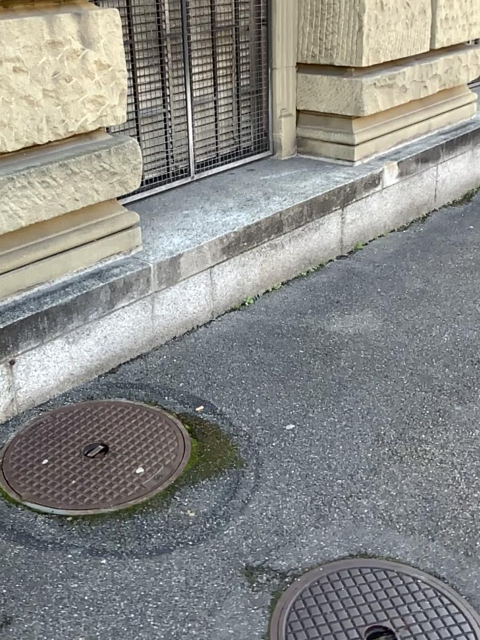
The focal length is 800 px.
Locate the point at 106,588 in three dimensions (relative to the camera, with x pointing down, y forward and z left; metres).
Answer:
(0.71, 2.20, 0.36)

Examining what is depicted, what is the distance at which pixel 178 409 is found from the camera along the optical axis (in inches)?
118

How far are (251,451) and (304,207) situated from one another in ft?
5.55

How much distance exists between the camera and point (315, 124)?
15.0 ft

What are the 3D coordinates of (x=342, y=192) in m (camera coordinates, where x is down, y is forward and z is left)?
(-0.68, 4.29, -0.55)

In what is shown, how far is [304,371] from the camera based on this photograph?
10.7 ft

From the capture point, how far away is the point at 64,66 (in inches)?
113

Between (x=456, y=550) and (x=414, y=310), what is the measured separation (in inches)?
62.7

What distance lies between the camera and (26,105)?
2787mm

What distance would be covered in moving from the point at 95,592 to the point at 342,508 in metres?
0.78

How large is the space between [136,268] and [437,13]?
2851 millimetres

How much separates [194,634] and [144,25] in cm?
287

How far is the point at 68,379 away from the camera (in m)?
3.14

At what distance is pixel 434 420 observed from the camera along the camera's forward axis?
2.95 metres

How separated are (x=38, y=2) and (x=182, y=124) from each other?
1620 millimetres

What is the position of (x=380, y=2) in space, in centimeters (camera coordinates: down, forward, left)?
(-178, 439, -79)

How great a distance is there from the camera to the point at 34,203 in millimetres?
2856

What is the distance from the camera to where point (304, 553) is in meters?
2.33
